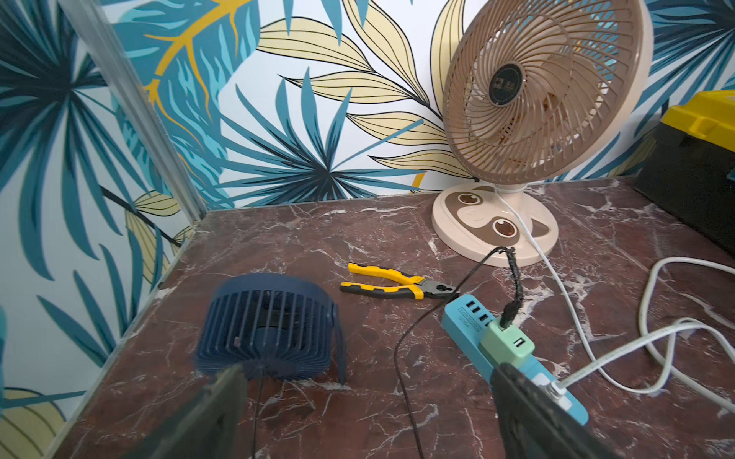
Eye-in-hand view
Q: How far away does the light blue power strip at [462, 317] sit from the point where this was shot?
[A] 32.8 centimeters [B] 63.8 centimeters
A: A
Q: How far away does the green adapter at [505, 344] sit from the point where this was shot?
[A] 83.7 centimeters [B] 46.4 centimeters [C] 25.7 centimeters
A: C
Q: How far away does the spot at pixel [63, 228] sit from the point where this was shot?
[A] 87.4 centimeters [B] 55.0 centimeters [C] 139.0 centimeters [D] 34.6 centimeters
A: D
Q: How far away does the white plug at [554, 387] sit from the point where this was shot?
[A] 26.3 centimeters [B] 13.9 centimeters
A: A
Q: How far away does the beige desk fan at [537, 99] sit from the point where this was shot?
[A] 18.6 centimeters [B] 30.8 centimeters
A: B
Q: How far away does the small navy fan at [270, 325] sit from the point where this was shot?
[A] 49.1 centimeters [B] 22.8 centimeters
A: B
